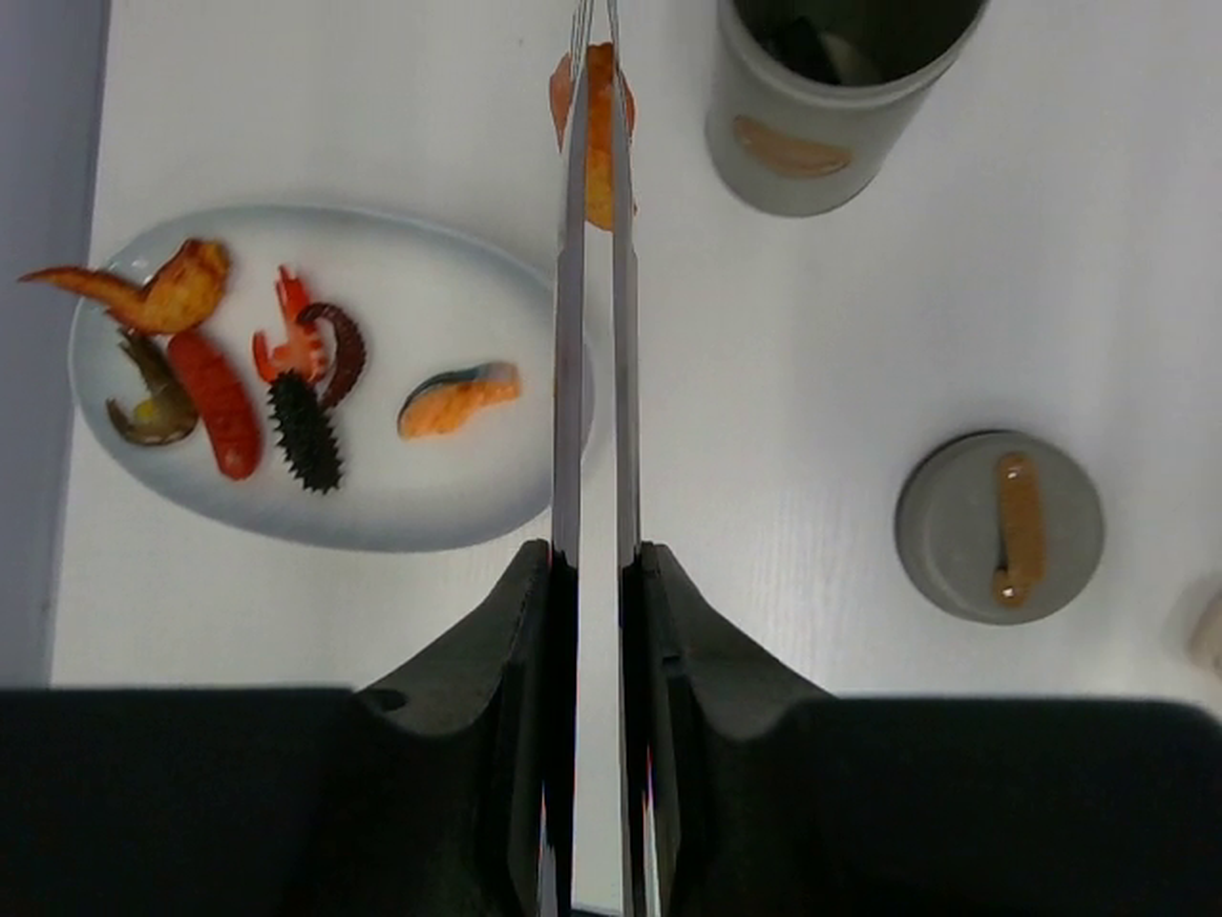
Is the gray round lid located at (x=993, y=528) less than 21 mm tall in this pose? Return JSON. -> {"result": false}
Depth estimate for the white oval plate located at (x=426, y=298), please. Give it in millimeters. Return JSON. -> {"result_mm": 441}
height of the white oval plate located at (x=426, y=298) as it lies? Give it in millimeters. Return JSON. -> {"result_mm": 31}
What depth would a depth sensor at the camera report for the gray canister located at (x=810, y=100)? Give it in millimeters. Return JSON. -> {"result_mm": 282}
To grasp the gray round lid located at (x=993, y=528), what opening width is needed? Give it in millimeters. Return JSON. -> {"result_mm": 107}
